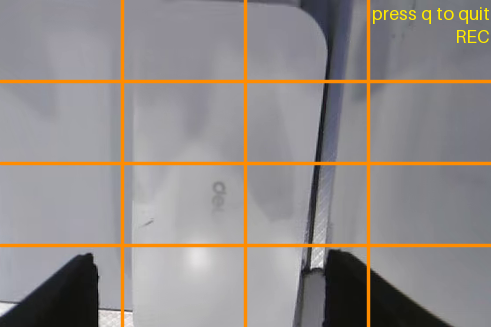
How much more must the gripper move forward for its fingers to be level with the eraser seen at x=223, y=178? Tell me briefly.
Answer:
Estimated 4.5 cm.
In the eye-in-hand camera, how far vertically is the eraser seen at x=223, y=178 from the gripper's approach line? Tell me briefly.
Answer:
Moving 1.1 cm up aligns it.
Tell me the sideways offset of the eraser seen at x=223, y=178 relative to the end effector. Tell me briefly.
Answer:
Close to 0.6 cm to the right.
